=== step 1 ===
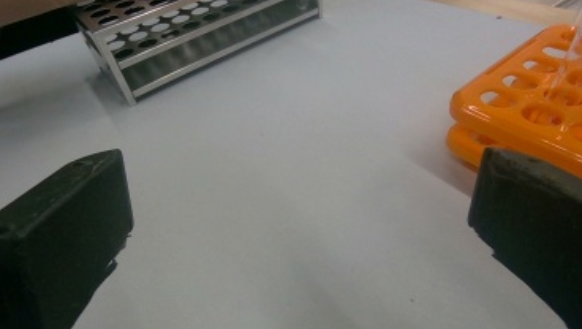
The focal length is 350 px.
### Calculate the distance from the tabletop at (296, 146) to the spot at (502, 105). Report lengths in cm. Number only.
12.9

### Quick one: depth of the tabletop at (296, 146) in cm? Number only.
25.5

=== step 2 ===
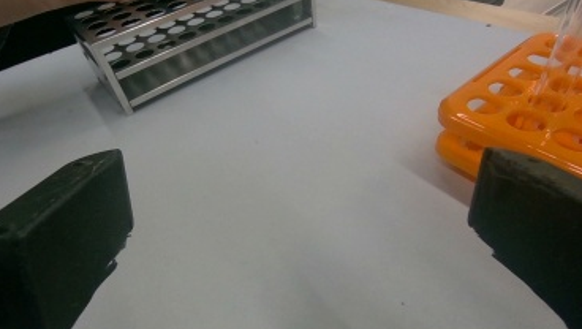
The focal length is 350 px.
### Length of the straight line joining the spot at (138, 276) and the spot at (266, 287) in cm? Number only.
7.7

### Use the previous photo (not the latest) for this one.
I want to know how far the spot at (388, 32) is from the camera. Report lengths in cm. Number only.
36.5

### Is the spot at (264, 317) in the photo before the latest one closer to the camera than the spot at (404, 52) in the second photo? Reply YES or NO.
YES

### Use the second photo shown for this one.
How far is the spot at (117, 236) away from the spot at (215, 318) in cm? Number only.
11.4

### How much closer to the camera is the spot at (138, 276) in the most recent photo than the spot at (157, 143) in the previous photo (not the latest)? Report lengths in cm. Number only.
7.7

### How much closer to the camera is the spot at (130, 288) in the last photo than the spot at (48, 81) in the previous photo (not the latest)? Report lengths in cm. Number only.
18.1

